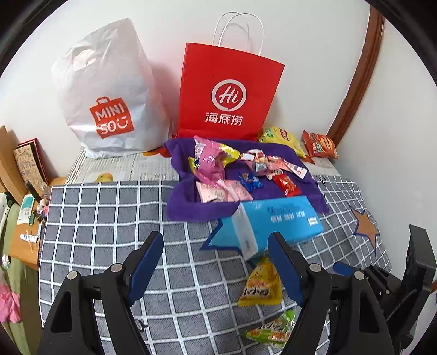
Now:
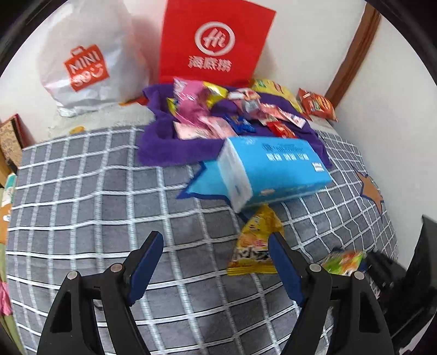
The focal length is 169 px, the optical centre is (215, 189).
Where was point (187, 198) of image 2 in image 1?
[208, 249]
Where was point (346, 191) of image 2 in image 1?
[340, 232]
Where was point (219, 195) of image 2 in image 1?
[233, 247]
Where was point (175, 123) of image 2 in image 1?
[196, 183]
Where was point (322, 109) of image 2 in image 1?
[325, 150]
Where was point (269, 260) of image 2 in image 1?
[269, 295]
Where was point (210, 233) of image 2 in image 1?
[226, 276]
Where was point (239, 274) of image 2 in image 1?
[247, 306]
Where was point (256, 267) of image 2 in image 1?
[259, 301]
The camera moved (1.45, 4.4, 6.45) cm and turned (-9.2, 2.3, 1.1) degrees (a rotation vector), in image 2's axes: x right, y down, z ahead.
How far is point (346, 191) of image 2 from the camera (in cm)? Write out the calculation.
Match in image 1: (340, 232)
Lens distortion: too large to triangulate
Estimated depth ≈ 29.1 cm
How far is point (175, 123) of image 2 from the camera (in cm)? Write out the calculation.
Match in image 1: (196, 183)
Lens distortion: too large to triangulate
Estimated depth ≈ 25.2 cm
